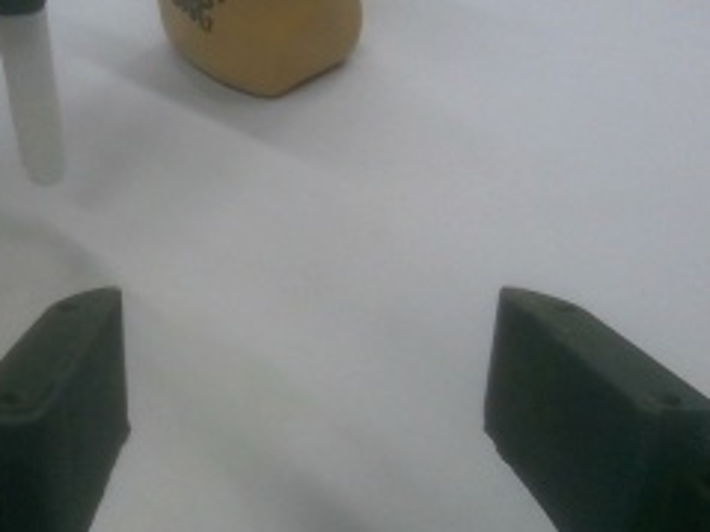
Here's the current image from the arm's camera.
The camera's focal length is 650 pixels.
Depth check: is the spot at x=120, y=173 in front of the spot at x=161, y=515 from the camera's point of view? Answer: No
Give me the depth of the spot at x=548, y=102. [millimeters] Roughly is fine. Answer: 260
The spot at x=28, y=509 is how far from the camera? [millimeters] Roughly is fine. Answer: 63
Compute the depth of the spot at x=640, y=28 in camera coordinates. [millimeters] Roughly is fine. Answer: 304
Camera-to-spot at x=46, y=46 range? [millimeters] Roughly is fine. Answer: 151
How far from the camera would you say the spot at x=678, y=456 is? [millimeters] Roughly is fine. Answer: 74
